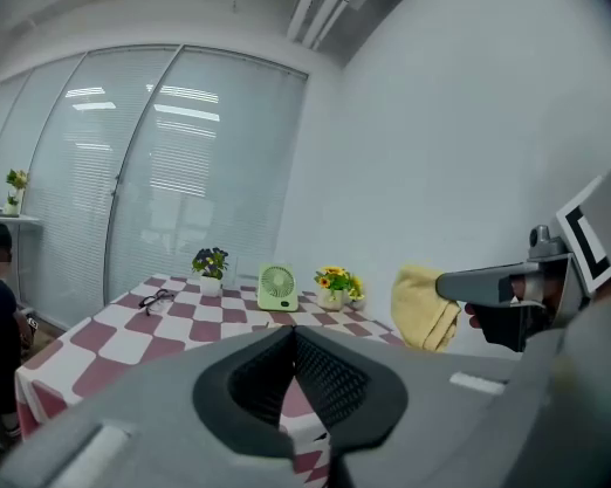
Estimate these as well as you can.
Taking depth into account, what's the distance between point <265, 177> and point <240, 101>?
Answer:
60.6 cm
Taking depth into account, what's the distance between point <337, 194> and point <307, 214>?
Answer:
27.0 cm
Taking depth into account, what's the distance between point <441, 194> and point <379, 110>?
Answer:
61.6 cm
How far does the camera sit from point <379, 110>?
Answer:
75.7 cm
With point <441, 194> as zero, what's the depth of point <239, 262>?
Answer:
53.5 cm
So how far away from us is point <307, 214> in this picture?
Answer:
117.1 cm
